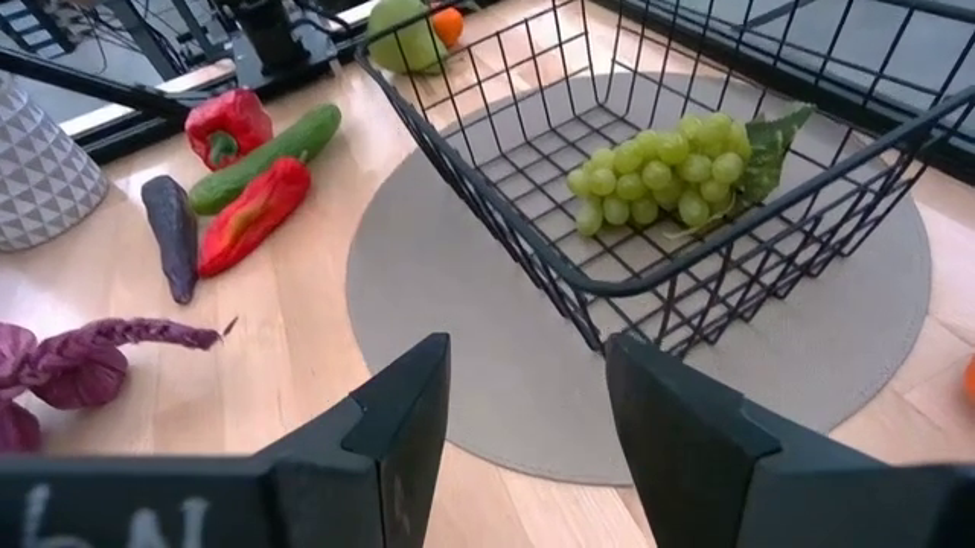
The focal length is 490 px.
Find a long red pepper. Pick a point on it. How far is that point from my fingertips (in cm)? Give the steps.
Where the fingertips would meet: at (539, 360), depth ~ 10.9 cm
Long red pepper: at (249, 219), depth ~ 39.7 cm
Ahead = object depth - fingertip depth = 39.7 - 10.9 = 28.8 cm
Right of the fingertips ~ -20.8 cm
Down from the fingertips ~ -6.4 cm
Distance = sqrt(ahead**2 + right**2 + down**2) = sqrt(28.8**2 + (-20.8)**2 + (-6.4)**2) = 36.1 cm
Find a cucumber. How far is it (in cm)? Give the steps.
Location: (302, 139)
Edge pixels: (194, 208), (340, 116)
Size in pixels = sqrt((340 - 194)**2 + (208 - 116)**2) = 173 px
Physical size ~ 15.7 cm
Distance = focal length * physical size / size in pixels = 490 * 15.7 / 173 = 44.5 cm
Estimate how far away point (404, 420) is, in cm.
6.8
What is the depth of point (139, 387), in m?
0.326
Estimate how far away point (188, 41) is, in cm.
292.2
